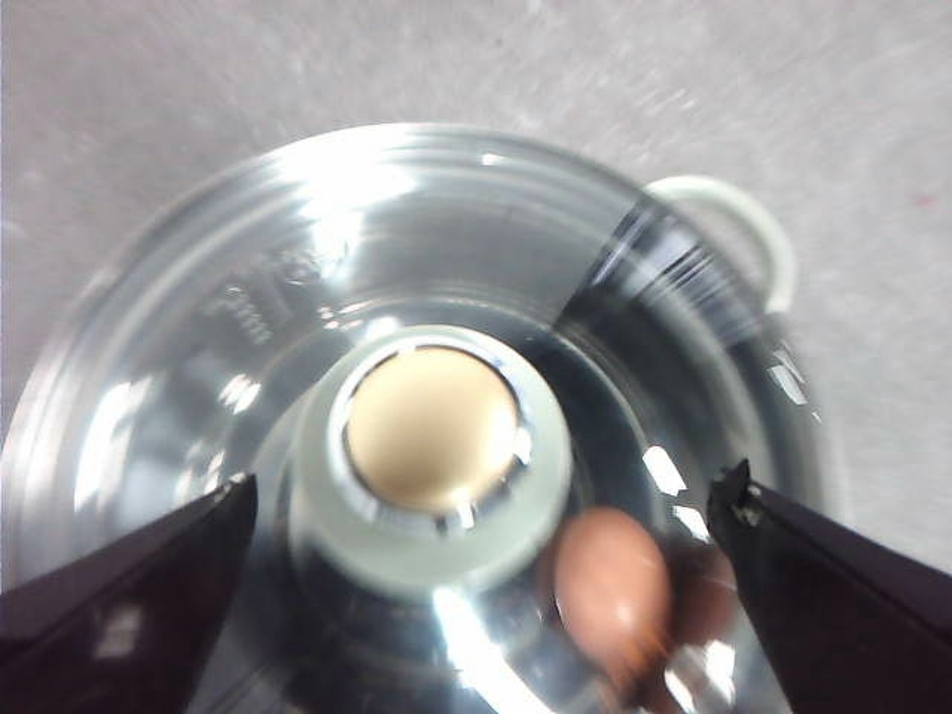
Input: Tell me the end-effector-frame translation to the small brown-orange egg @ (613, 585). Answer in millimeters.
Output: 47 mm to the right / 94 mm down / 89 mm forward
